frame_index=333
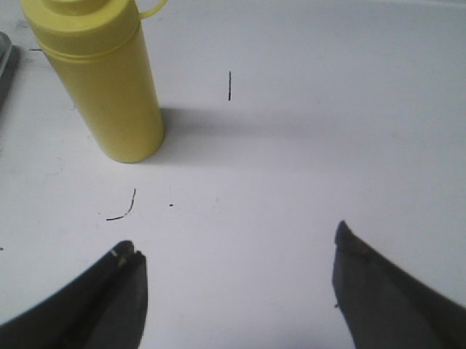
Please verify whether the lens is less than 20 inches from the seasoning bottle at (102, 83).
Yep
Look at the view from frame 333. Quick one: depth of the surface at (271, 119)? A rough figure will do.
15 inches
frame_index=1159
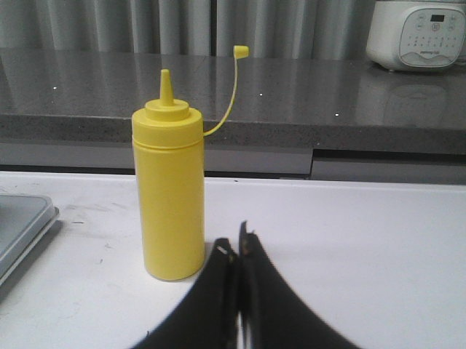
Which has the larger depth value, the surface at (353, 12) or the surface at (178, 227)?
The surface at (353, 12)
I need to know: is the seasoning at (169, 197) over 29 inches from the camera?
Nope
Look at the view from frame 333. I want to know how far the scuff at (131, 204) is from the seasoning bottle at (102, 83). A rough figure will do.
5 inches
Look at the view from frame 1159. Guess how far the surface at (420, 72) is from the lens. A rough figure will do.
35 inches
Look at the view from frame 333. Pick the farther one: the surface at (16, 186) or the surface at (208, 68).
The surface at (208, 68)
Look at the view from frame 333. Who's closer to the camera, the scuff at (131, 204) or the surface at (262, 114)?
The scuff at (131, 204)
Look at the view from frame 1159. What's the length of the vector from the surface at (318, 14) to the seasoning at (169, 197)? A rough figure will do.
37 inches
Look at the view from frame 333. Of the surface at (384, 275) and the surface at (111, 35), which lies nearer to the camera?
The surface at (384, 275)
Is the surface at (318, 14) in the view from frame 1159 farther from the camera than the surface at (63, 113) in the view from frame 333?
Yep
